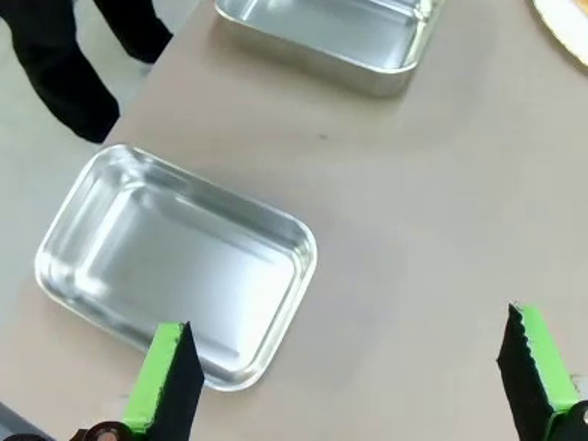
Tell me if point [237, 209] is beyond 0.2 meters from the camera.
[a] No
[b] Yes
b
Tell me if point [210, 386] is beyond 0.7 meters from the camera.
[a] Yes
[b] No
b
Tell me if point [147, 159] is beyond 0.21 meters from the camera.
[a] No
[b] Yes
b
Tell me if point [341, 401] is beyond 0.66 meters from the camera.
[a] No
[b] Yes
a
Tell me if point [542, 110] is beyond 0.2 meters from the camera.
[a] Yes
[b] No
a
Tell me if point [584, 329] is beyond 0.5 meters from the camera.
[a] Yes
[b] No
b
